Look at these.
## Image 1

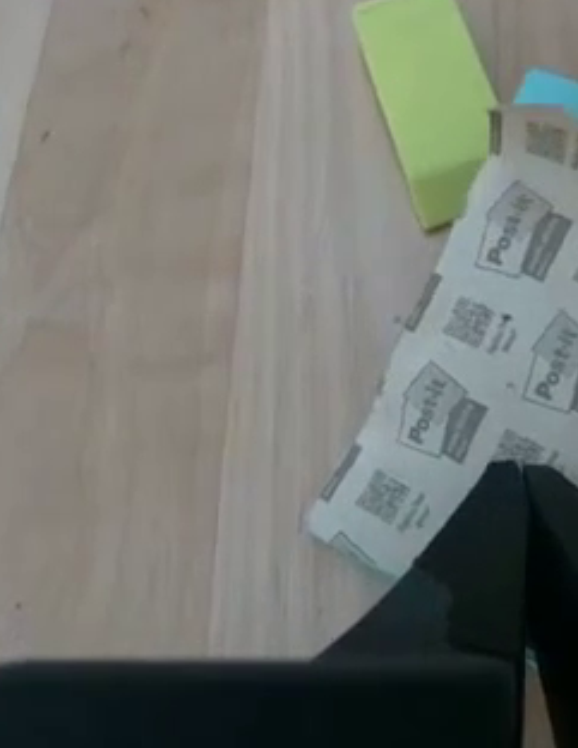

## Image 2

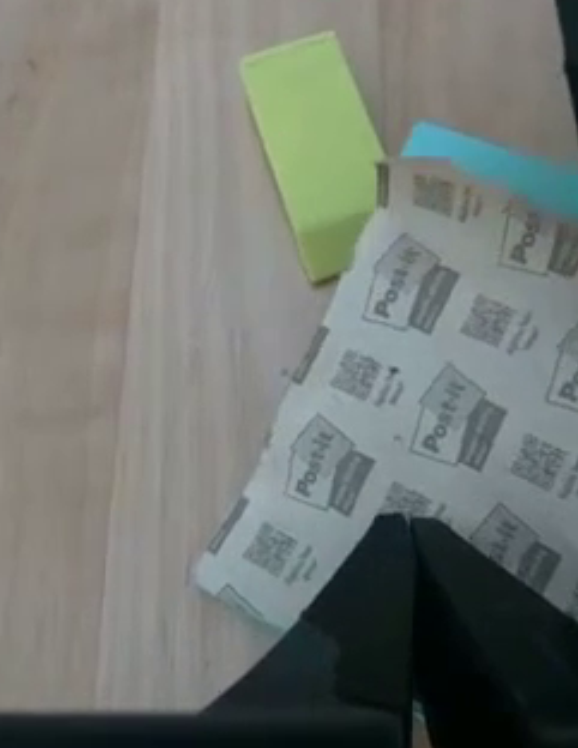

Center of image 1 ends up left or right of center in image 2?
Left
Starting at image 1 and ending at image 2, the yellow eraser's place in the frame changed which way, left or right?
Left
